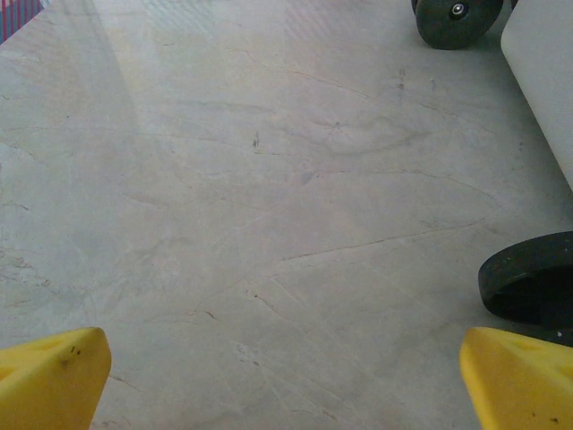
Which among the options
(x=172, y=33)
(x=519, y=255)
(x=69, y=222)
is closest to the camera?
(x=519, y=255)

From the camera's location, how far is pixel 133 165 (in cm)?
19.8

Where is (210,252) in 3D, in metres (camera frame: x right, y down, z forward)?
(-0.033, 0.017, 0.164)

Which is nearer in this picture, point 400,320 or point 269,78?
point 400,320

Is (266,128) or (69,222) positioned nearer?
(69,222)

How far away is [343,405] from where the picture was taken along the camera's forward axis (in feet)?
0.415

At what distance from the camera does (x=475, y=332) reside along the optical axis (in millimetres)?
87

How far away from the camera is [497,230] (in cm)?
17.2

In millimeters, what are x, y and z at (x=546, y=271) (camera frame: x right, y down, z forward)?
(81, 17, 106)

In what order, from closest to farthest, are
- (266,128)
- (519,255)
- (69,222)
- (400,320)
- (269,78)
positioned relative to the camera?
(519,255) < (400,320) < (69,222) < (266,128) < (269,78)

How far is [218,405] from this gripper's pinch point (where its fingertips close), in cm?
5.3

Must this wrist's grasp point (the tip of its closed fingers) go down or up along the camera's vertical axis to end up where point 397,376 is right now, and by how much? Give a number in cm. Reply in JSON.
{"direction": "down", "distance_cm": 2.6}

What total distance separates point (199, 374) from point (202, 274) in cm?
4.2

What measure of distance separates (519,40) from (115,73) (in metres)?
0.264

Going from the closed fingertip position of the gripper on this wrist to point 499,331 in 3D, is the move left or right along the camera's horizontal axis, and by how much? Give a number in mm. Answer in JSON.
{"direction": "right", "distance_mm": 52}

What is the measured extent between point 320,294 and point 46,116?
20.8cm

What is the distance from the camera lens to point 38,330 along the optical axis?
0.467 feet

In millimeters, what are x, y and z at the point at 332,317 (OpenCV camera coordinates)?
(21, 42, 146)

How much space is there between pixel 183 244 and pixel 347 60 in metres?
0.189

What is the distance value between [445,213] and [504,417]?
11.7cm

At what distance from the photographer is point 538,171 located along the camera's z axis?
0.641ft

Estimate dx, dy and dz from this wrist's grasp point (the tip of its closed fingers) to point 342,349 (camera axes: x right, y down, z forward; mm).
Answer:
(23, 17, 45)

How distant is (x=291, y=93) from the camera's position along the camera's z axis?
23.8 cm

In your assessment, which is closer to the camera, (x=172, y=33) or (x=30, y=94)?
(x=30, y=94)

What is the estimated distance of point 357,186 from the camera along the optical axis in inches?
7.42

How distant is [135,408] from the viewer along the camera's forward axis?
4.95 inches

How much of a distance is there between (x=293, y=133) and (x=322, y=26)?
0.140m
